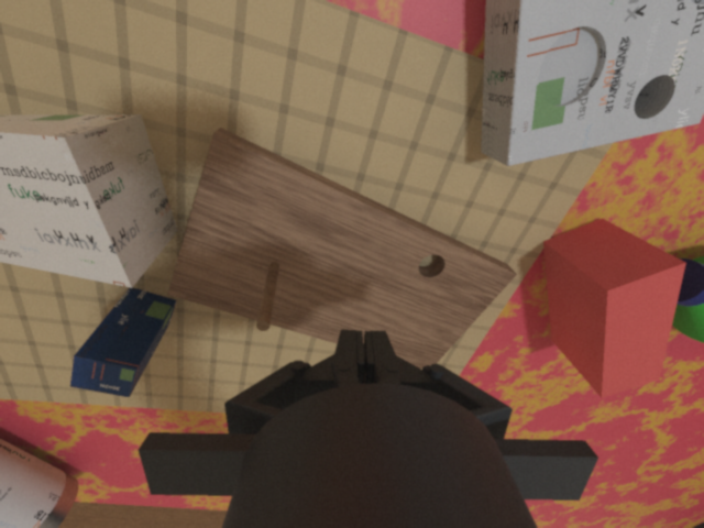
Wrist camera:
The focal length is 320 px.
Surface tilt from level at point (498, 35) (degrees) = 90°
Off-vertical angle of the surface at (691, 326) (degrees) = 15°
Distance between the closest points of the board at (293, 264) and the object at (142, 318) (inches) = 0.5 inches
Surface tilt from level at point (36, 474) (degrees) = 69°
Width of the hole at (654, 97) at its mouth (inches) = 0.7 inches
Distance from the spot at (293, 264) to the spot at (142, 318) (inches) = 3.8 inches
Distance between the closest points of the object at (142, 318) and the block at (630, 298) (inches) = 10.2 inches
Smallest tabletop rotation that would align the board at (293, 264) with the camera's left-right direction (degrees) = 28°
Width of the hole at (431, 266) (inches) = 0.7 inches
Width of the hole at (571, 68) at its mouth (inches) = 1.2 inches
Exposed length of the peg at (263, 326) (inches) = 2.1 inches
